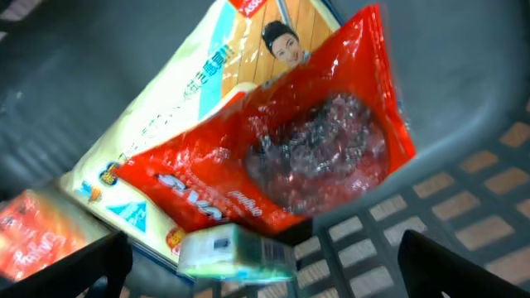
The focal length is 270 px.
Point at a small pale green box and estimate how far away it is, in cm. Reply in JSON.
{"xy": [236, 253], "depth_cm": 15.8}
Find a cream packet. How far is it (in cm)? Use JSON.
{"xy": [186, 91], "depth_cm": 15.2}
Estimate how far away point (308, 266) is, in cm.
20.5
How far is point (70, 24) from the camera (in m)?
0.16
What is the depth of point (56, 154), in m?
0.20
